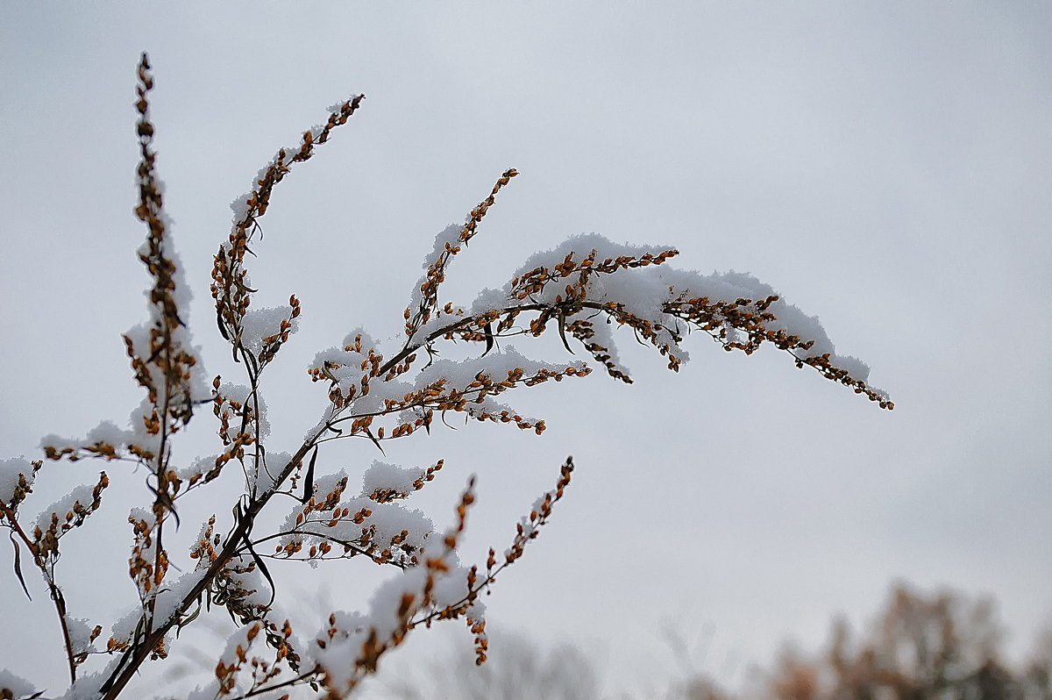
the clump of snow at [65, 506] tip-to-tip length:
1.8 cm
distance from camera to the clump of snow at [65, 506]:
19.5 cm
